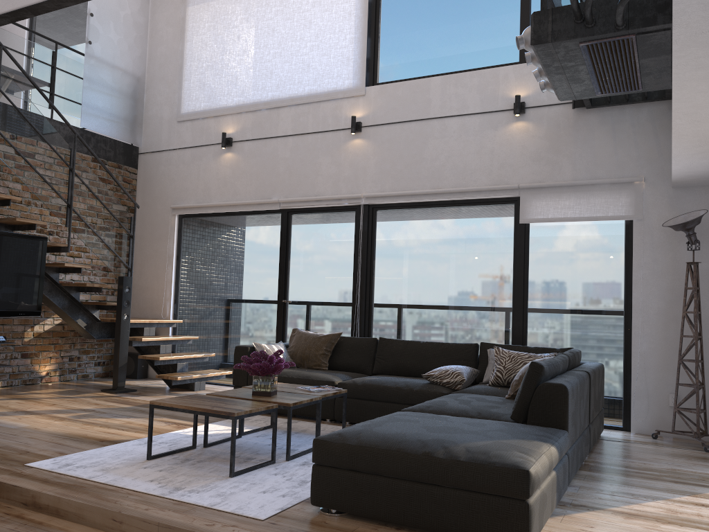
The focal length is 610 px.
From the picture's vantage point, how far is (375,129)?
21.1 ft

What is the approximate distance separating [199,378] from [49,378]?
1732 millimetres

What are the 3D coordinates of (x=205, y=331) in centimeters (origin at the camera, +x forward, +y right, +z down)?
(736, -179, 67)

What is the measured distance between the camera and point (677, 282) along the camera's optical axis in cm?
504

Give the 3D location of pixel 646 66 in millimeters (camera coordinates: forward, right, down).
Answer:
(3683, 1751, -1251)

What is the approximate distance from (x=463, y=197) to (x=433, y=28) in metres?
1.83

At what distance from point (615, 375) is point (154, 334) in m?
4.95

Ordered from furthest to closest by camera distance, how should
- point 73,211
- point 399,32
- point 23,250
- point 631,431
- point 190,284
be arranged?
point 190,284, point 399,32, point 73,211, point 23,250, point 631,431

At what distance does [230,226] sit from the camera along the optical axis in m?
7.30

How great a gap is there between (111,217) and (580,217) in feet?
15.2

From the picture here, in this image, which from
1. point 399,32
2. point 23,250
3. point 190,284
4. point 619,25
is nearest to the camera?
point 619,25

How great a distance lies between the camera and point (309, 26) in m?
6.88

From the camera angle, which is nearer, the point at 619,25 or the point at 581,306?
the point at 619,25

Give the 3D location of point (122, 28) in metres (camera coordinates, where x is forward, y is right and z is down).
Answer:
(7.66, -2.89, -3.08)

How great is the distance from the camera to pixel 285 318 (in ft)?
22.5

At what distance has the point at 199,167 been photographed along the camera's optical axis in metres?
7.50

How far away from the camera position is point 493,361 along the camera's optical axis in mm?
5040

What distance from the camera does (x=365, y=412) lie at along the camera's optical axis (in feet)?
16.1

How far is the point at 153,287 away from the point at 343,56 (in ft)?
11.9

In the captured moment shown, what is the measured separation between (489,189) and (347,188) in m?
1.55

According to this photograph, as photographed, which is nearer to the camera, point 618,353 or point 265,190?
point 618,353

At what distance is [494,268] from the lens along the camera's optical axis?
230 inches

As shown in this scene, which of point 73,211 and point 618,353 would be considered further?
point 73,211
